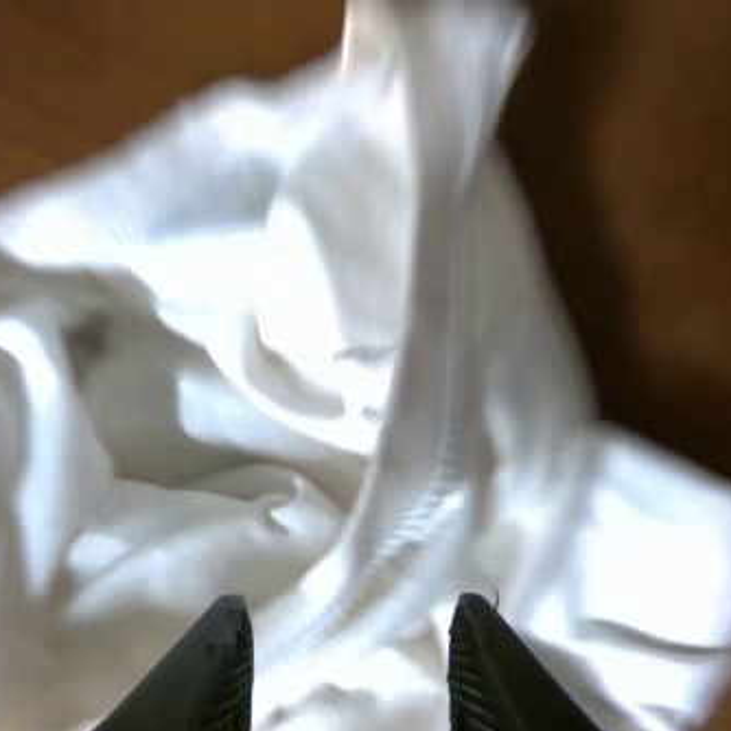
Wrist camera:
Operator: How far should the hand move laterally to line up with the cloth near x=254, y=370? No need to be exact.
Robot: Left by 26 mm
